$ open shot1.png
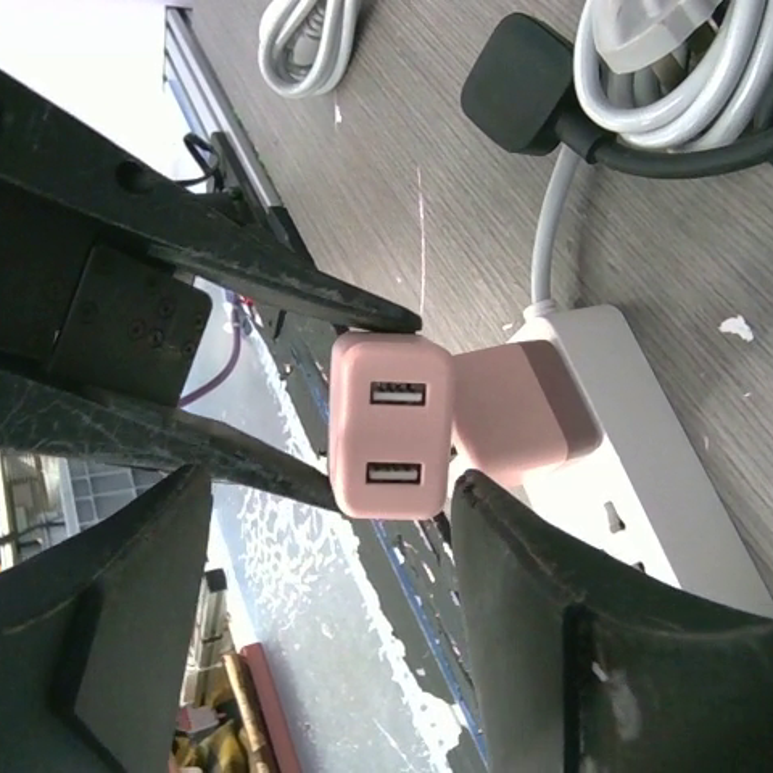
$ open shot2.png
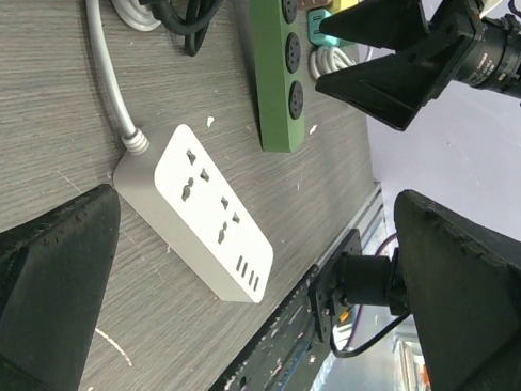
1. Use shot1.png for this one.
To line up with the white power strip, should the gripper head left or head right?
right
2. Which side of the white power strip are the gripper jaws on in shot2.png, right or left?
right
